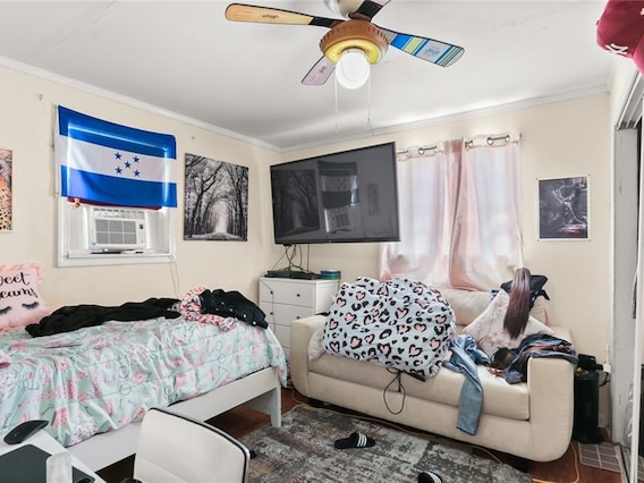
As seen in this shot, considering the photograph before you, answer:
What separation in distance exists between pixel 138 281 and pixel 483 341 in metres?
2.63

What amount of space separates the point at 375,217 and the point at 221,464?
8.20 ft

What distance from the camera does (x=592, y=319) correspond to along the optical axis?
3.03 meters

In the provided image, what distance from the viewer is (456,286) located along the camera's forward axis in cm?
344

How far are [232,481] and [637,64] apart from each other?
160cm

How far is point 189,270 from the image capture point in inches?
141

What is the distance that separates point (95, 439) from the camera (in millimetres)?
1788

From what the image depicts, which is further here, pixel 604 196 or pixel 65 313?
pixel 604 196

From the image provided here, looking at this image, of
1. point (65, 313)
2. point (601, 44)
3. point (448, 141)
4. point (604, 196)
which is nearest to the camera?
point (601, 44)

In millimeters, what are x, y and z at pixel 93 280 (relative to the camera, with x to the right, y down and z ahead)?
(-1654, 283, 2882)

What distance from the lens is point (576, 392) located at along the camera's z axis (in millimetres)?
2662

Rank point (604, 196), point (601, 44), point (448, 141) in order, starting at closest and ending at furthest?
point (601, 44), point (604, 196), point (448, 141)

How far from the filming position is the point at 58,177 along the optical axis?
269cm

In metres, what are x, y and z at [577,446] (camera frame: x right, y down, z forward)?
(1.60, 1.28, 2.61)

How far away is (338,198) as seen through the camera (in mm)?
3541

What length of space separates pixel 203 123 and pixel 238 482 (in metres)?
3.29

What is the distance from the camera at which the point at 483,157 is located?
3.37 metres

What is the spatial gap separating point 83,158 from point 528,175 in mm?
3323

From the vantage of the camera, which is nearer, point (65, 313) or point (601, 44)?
point (601, 44)

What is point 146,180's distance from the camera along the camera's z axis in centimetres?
320

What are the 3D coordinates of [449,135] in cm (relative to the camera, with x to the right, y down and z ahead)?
(111, -93, 361)

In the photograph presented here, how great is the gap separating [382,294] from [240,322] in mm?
1054

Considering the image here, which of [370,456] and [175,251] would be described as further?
[175,251]
